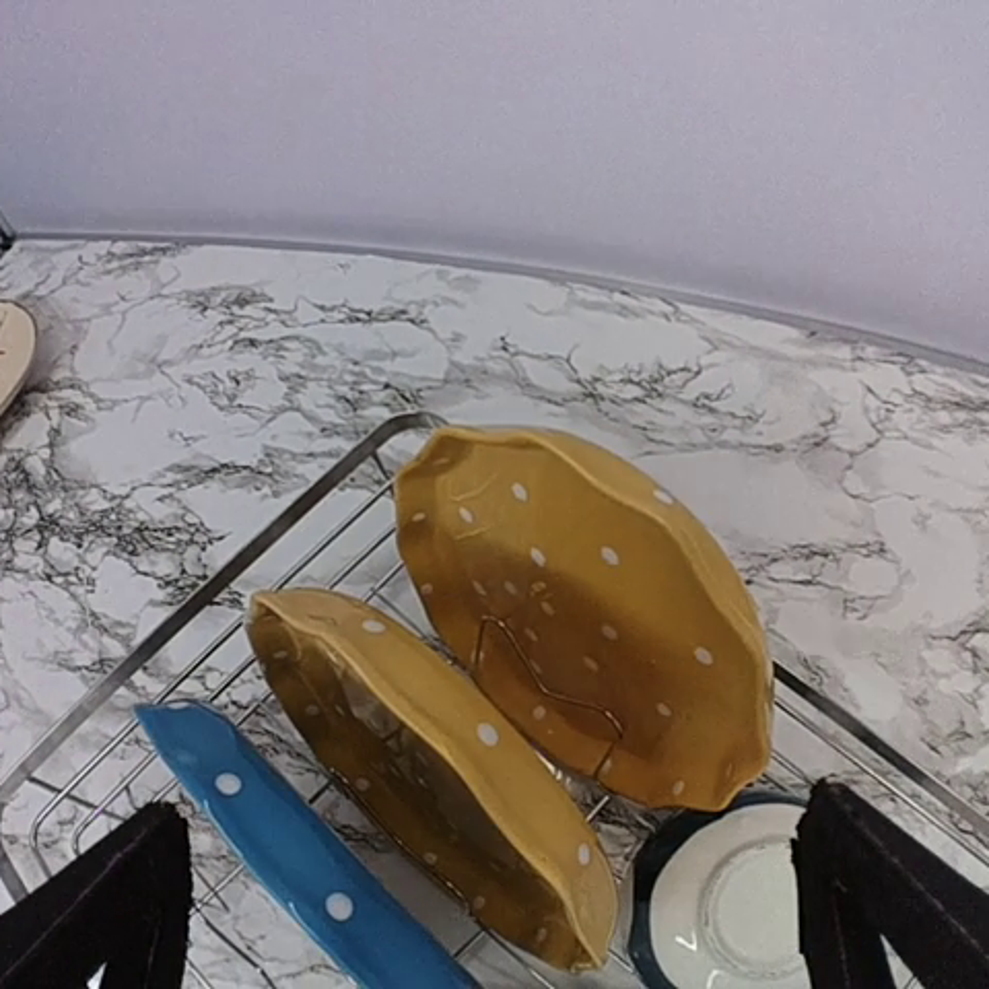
**Question:** Looking at the image, is the blue plate seen at <322, 884> situated on the gripper's left or right? Use a full sentence.
**Answer:** In the photo, the blue plate seen at <322, 884> is found to the left of the gripper.

**Question:** so is the dish rack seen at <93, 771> left of the tool tip or what
**Answer:** Yes.

**Question:** The blue plate seen at <322, 884> is how far from the camera in cm? Use a full sentence.
**Answer:** Along the camera's viewing axis, the blue plate seen at <322, 884> is 16.3 cm out.

**Question:** To aim the TCP right at the blue plate seen at <322, 884>, is that up or down in the image? Use a full sentence.
**Answer:** To face the blue plate seen at <322, 884> head-on, the arm should shift in its camera frame down.

